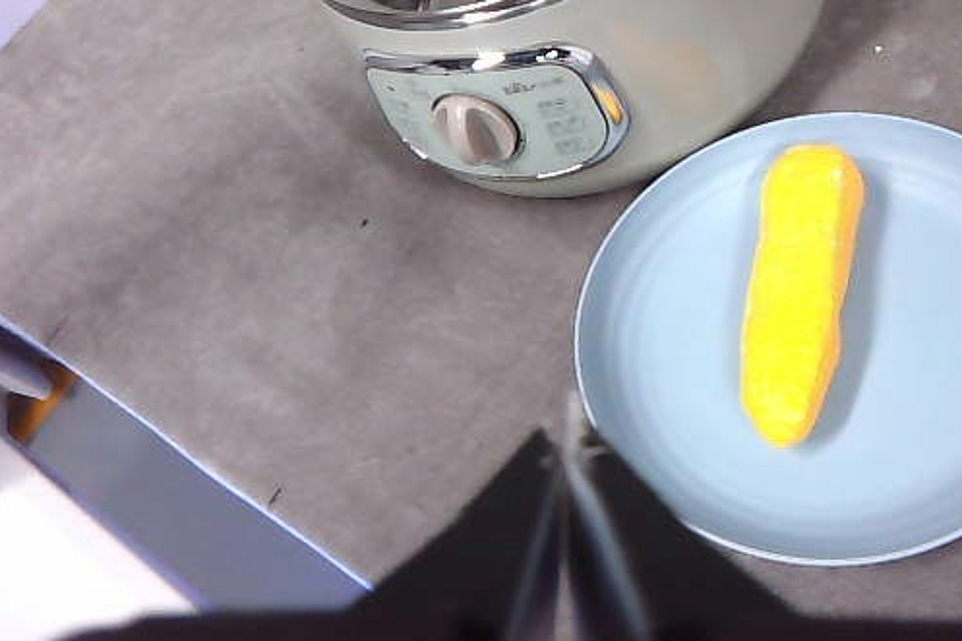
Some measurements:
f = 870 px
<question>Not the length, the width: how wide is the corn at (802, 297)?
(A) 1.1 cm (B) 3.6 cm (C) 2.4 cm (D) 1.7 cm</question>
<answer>(B) 3.6 cm</answer>
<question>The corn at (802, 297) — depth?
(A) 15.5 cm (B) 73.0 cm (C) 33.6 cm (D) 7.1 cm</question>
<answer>(C) 33.6 cm</answer>
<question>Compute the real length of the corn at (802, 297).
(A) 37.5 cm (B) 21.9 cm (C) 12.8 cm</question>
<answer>(C) 12.8 cm</answer>
